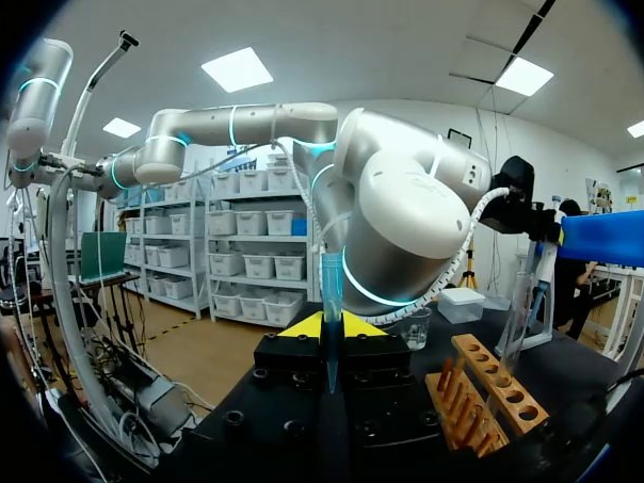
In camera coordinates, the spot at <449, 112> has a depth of 211 cm.
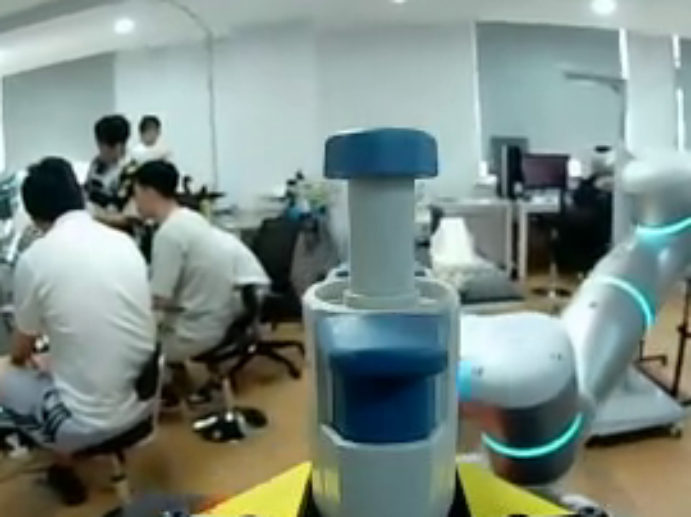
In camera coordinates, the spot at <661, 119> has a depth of 522 cm.
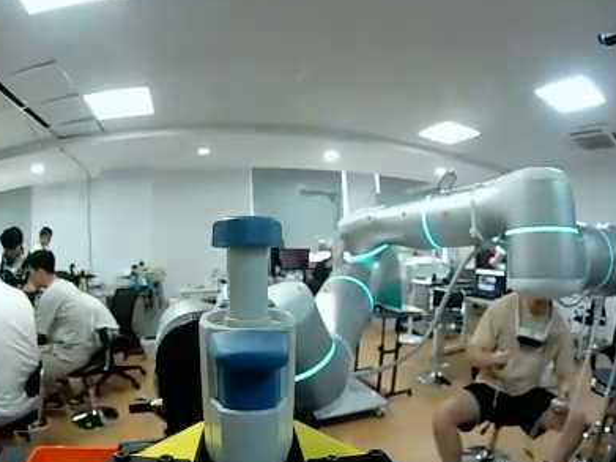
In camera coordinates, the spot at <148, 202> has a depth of 479 cm.
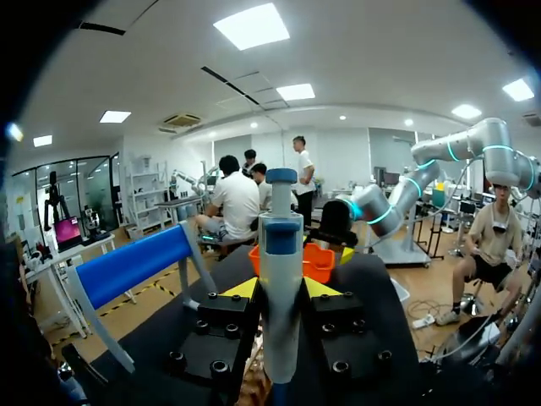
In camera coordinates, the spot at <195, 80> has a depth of 188 cm.
